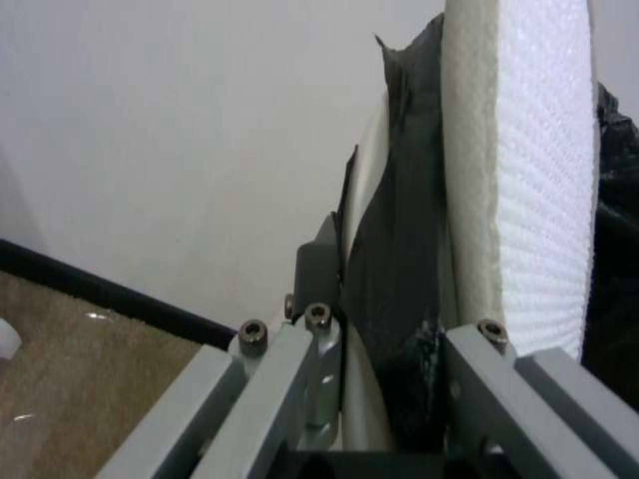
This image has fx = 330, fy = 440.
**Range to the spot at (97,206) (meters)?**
approx. 0.507 meters

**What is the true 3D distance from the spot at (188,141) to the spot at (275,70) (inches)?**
approx. 5.7 inches

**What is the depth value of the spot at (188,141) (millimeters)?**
approx. 450 millimeters

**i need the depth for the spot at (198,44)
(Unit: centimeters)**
approx. 38.9 centimeters

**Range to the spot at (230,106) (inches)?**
approx. 16.7 inches

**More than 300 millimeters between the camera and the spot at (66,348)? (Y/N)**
Y

